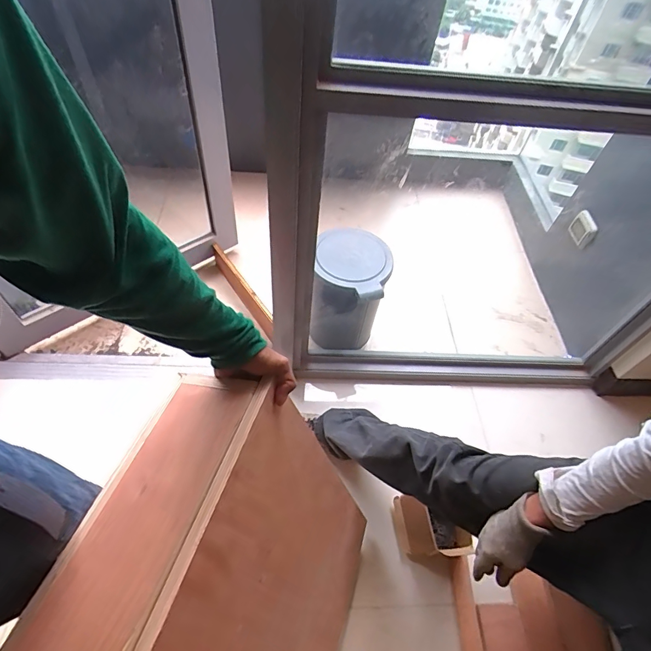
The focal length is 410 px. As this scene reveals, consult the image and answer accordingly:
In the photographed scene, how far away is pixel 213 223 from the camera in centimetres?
151.0

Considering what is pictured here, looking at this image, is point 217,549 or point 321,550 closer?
point 217,549

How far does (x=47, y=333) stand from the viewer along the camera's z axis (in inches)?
50.48

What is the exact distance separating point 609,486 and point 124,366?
1.241 metres

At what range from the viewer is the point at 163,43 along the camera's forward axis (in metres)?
1.021

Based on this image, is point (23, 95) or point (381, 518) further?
point (381, 518)

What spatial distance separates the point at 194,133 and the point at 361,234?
59.1 centimetres

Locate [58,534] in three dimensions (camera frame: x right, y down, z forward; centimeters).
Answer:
(-29.1, 22.8, 44.4)

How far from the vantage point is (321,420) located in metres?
1.106

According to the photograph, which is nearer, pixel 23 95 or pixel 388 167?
pixel 23 95

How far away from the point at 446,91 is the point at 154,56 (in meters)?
0.774

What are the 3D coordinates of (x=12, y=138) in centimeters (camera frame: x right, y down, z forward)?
(-17.3, -10.3, 22.6)

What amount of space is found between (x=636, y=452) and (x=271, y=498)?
1.688 ft

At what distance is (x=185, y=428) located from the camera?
1.797 ft

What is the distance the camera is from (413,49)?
0.602m

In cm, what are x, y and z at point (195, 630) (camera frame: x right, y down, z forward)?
(-14.0, 33.0, 44.1)

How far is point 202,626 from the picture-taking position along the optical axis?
450 mm

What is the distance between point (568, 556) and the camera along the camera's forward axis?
65.7cm

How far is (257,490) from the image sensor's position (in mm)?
539

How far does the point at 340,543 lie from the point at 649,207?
0.990 m

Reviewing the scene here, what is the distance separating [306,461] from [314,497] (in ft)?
0.287

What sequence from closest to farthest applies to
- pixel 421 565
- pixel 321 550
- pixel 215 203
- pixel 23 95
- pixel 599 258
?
pixel 23 95
pixel 321 550
pixel 421 565
pixel 599 258
pixel 215 203

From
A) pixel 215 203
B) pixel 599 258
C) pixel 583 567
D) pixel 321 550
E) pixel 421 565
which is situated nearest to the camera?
pixel 583 567
